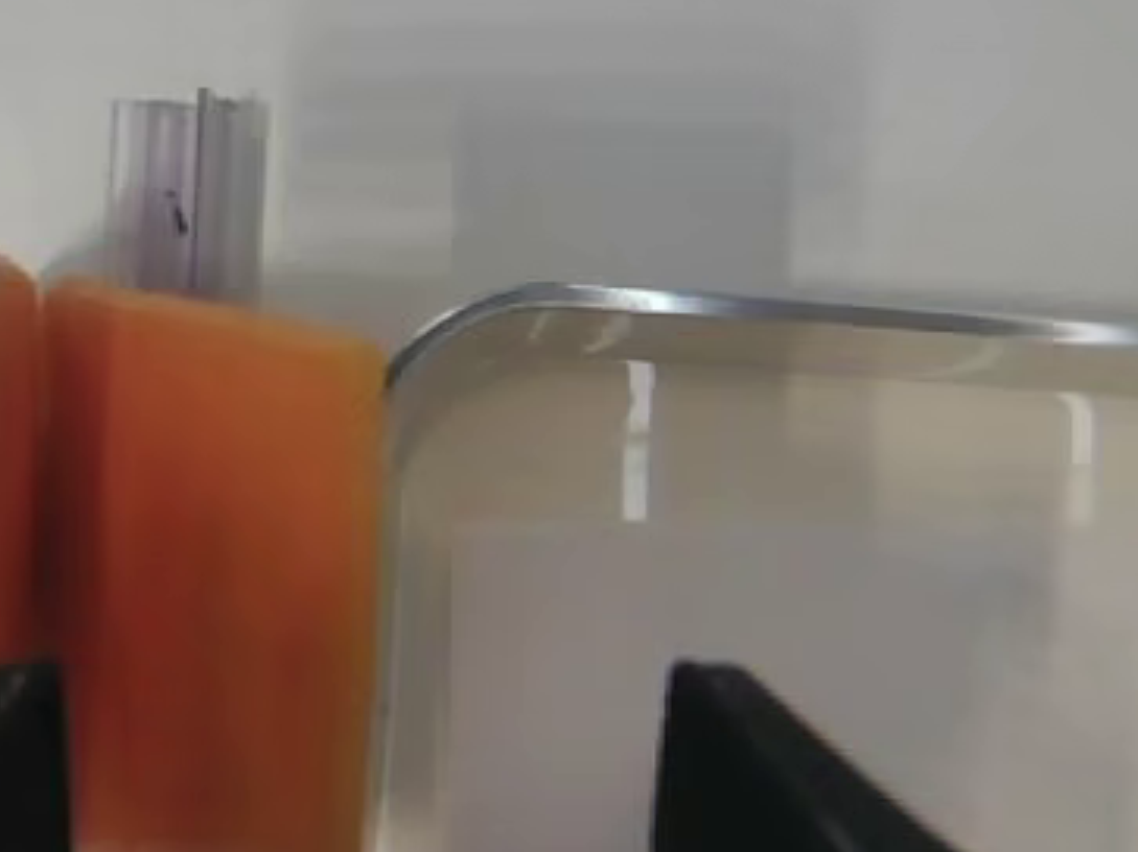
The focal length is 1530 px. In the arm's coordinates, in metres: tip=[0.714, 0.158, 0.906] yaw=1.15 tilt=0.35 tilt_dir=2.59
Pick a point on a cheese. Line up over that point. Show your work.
Cheese: at (195, 659)
Where the gripper would land: (348, 649)
Offset right in the image ≈ -0.016 m
Offset up in the image ≈ -0.006 m
Image right, in the arm's axes = (cos(yaw), sin(yaw)) = (cos(1.15), sin(1.15)) = (0.408, 0.913)
Image up, in the arm's axes = (-sin(yaw), cos(yaw)) = (-0.913, 0.408)
Move = offset right * image right + offset up * image up = -0.016 * (0.408, 0.913) + (-0.006) * (-0.913, 0.408) = (-0.001, -0.017) m
Target = tip + move = (0.714, 0.158) + (-0.001, -0.017) = (0.713, 0.141) m
Length of the move = sqrt((-0.001)^2 + (-0.017)^2) = 0.017 m
Lined up before moving (within 0.02 m)? 0.017 < 0.02, so yes
